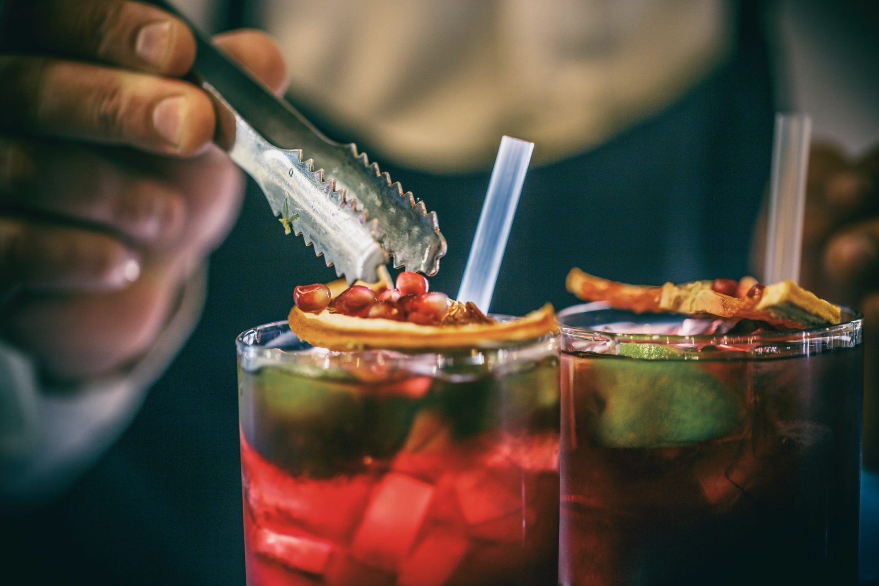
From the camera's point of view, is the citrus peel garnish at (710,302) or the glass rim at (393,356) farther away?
the citrus peel garnish
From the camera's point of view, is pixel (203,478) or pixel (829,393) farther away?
pixel (203,478)
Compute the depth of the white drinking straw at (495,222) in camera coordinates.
273 millimeters
